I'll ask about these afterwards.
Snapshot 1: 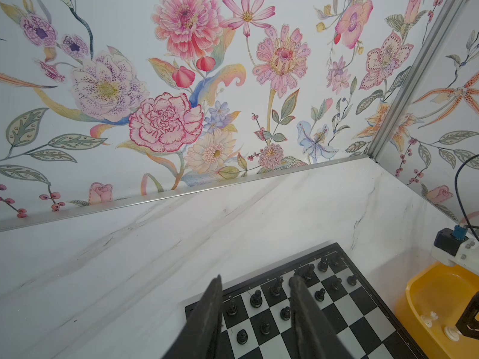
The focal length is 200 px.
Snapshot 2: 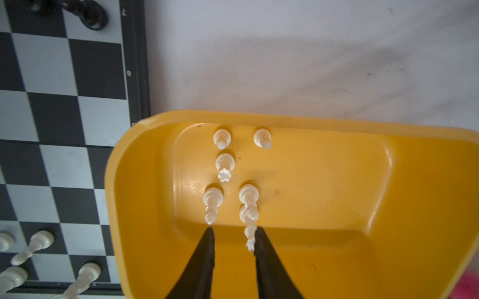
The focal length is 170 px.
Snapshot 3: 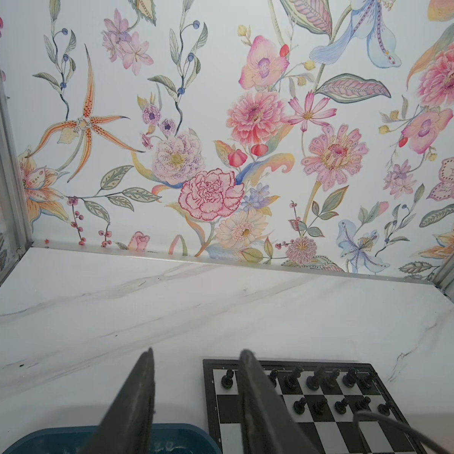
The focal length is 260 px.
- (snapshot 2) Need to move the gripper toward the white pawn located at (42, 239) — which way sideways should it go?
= left
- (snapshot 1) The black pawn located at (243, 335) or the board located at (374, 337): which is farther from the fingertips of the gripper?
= board
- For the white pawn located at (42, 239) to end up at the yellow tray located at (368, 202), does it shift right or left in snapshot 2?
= right
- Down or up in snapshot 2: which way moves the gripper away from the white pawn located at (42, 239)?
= up
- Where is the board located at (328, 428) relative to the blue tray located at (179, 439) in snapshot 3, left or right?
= right
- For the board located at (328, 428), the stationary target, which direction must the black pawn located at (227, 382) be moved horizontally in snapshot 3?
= right
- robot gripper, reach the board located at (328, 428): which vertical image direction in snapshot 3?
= down
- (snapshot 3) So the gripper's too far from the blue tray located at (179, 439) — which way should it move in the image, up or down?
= down
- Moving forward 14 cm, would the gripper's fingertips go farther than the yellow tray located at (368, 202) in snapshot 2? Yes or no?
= Yes.
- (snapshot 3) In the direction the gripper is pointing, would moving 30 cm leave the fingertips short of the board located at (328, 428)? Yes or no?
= No.
